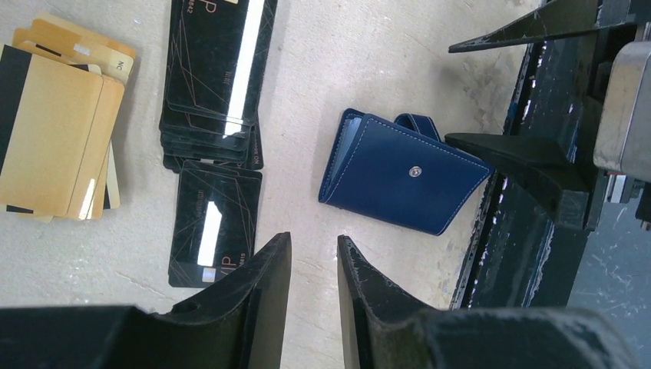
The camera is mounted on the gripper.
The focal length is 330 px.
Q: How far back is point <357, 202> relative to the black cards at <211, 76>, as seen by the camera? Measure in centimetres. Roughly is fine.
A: 4 cm
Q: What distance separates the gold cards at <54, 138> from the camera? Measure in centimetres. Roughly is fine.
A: 19 cm
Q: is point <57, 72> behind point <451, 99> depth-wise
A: no
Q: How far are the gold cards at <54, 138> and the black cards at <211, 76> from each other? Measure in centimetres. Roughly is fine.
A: 10 cm
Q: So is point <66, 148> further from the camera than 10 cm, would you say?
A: yes
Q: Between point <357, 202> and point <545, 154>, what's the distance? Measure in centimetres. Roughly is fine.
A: 13 cm
